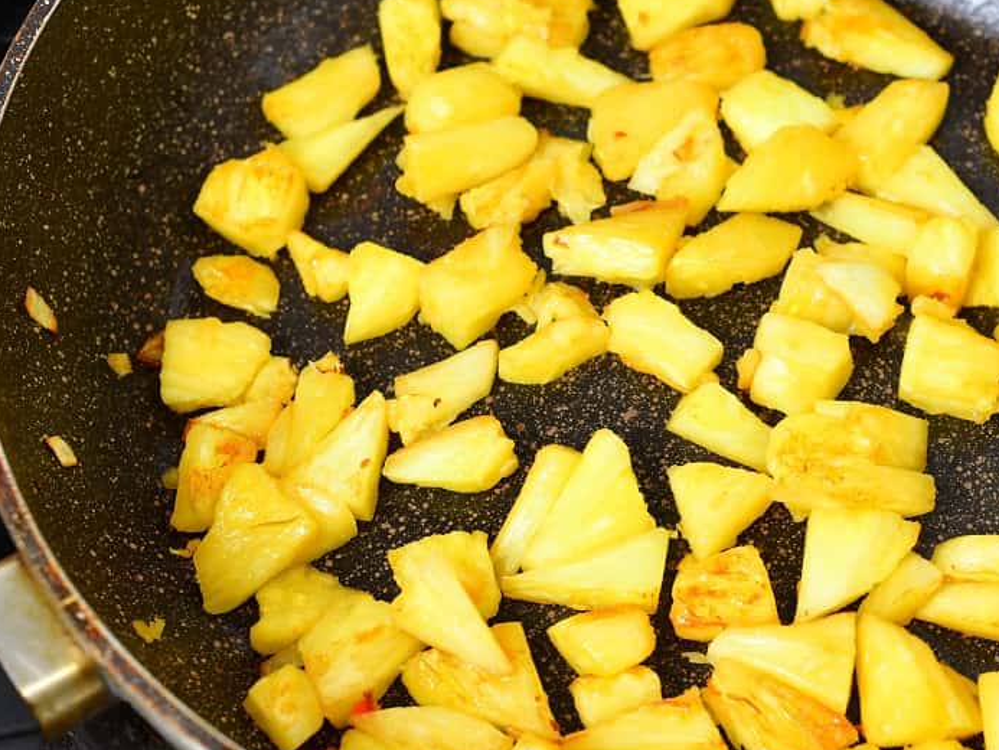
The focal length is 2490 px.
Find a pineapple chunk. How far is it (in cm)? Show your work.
Pixel: (652, 736)
Edges: (564, 744), (718, 729)
Span in pixels = √((718 − 564)² + (744 − 729)²) = 155 px
True span ≈ 3.1 cm
Distance = focal length × true span / span in pixels = 2490 × 3.1 / 155 = 49.8 cm
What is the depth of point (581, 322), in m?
0.554
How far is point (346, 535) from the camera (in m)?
0.533
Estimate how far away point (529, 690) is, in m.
0.505
